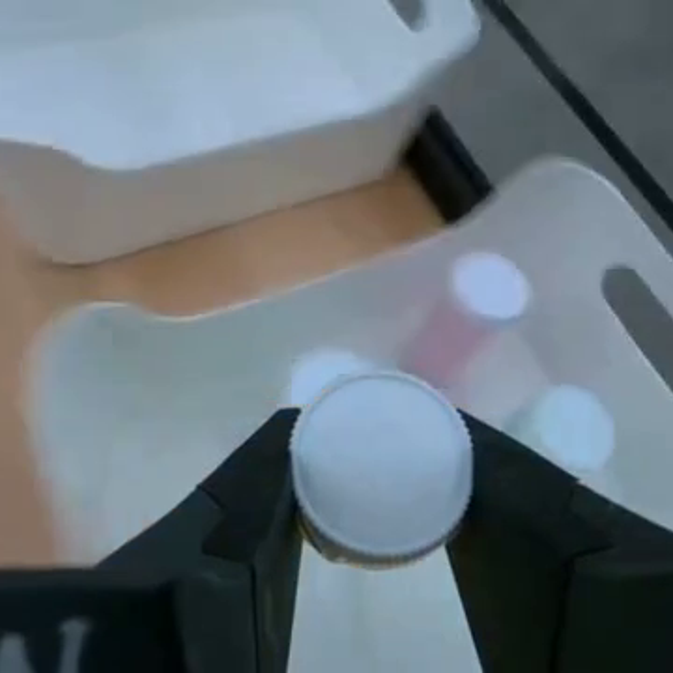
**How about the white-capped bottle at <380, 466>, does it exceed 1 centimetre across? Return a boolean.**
True

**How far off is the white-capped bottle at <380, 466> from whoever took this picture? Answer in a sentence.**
I'd estimate 8.1 centimetres.

